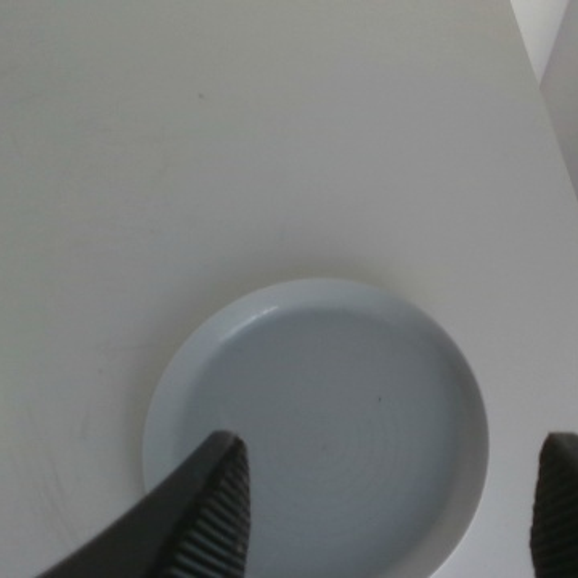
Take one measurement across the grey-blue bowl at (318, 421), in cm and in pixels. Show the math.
Physical size: about 18.9 cm
Edge pixels: (145, 427), (487, 427)
Apparent size = 487 - 145 = 342 px
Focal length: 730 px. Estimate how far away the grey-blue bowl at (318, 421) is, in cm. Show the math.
Depth = focal length * physical size / apparent size = 730 * 18.9 / 342 = 40.3 cm
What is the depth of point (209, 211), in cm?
47.9
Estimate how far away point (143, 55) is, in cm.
52.8
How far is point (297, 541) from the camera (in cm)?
38.2
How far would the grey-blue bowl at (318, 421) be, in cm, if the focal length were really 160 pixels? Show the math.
Depth = focal length * physical size / apparent size = 160 * 18.9 / 342 = 8.8 cm
